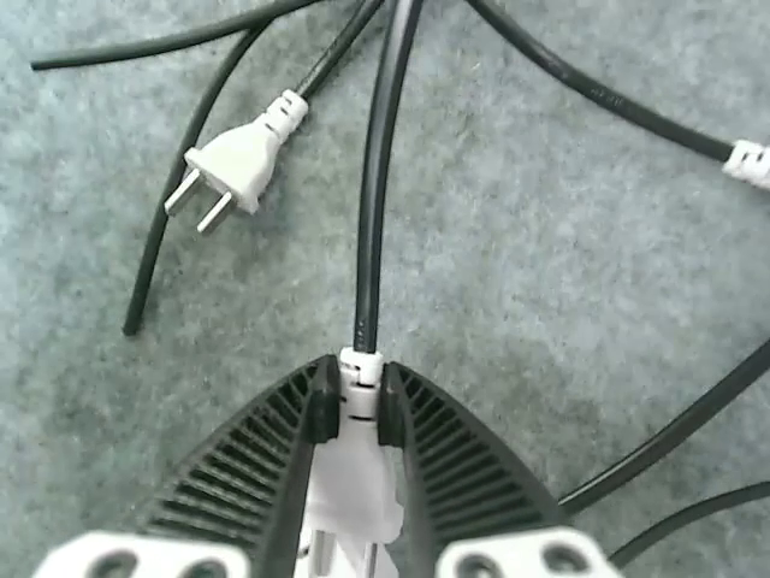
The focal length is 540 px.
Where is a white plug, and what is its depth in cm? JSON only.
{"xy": [747, 163], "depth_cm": 15.9}
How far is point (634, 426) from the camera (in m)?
0.151
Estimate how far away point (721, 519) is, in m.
0.144
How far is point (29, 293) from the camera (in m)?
0.191
